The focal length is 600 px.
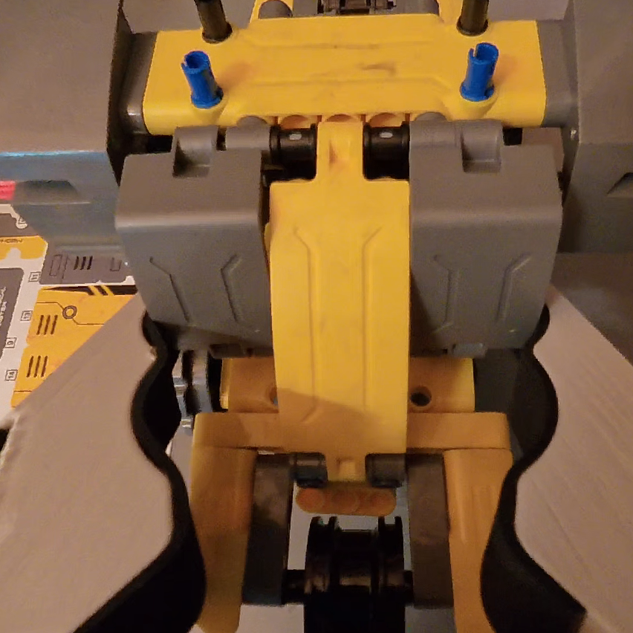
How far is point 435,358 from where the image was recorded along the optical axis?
122mm

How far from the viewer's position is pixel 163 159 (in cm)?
10.6

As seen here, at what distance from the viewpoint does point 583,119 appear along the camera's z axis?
0.324 ft

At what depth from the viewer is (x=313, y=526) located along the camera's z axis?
12.0cm
